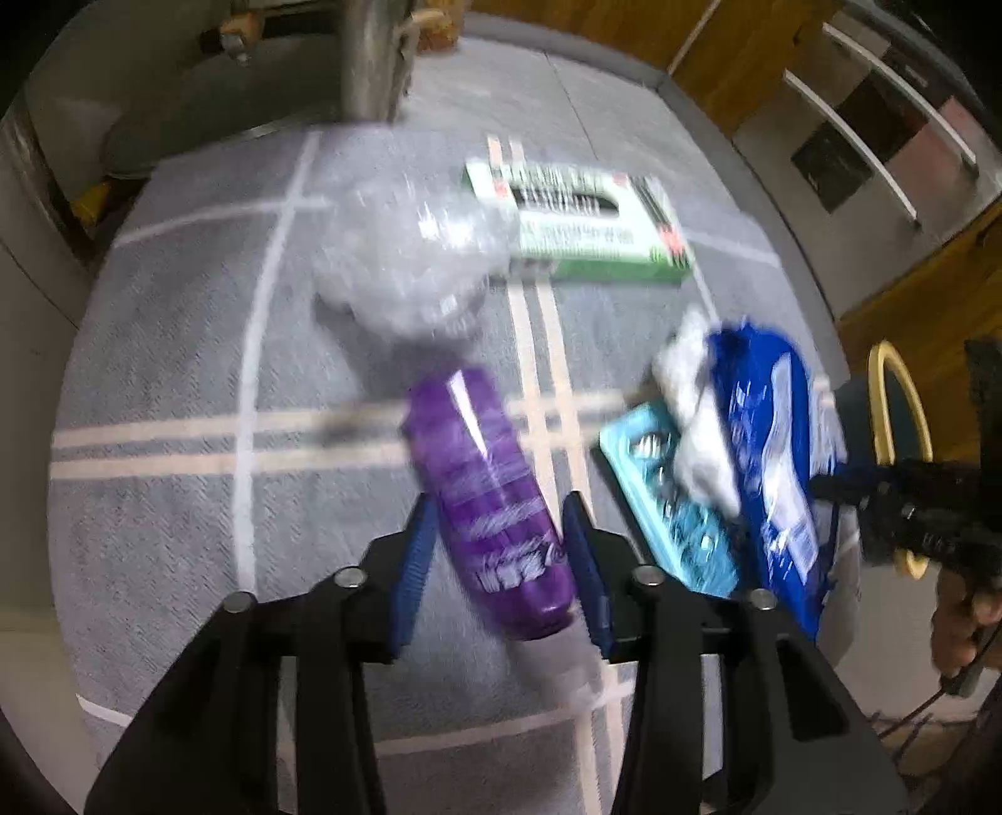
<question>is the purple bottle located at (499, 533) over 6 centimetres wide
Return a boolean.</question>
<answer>False</answer>
